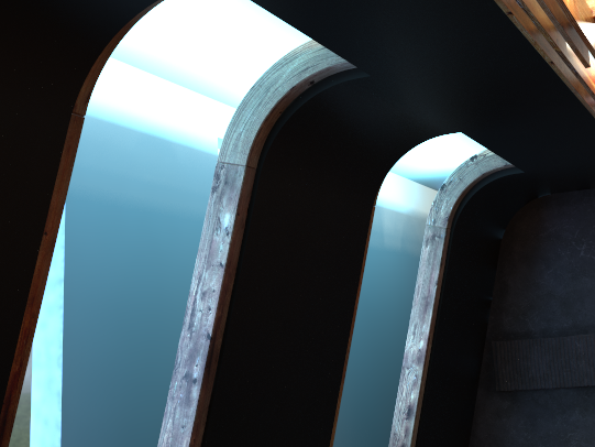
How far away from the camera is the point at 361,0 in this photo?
3721mm

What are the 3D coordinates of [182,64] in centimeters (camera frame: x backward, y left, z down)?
(-618, 74, -102)

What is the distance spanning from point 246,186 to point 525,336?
16.3 feet

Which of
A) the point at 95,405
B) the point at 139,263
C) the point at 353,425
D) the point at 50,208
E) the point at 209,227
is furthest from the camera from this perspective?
the point at 353,425

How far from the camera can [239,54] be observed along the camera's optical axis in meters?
6.03

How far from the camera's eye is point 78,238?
18.3ft

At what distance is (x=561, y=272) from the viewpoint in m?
9.03

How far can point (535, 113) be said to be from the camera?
5743 millimetres

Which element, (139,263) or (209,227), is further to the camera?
(139,263)

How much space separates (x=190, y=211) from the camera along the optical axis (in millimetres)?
6645

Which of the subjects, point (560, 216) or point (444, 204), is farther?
point (560, 216)

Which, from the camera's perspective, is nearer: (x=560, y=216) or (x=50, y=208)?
(x=50, y=208)

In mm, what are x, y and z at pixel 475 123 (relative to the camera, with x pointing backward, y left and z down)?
(-5928, -1109, -614)

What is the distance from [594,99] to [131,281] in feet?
9.58

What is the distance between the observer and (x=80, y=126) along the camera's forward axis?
12.4 feet

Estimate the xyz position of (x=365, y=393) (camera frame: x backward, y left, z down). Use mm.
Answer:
(-9015, -628, 1522)

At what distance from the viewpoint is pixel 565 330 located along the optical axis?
8.97 meters

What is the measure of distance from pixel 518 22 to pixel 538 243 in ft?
18.8

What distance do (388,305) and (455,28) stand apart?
19.4 ft

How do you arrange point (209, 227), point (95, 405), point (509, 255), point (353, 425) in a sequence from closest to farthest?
point (209, 227), point (95, 405), point (353, 425), point (509, 255)

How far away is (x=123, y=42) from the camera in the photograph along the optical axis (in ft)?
18.7

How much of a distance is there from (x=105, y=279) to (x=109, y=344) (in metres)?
0.37

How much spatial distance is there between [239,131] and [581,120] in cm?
234
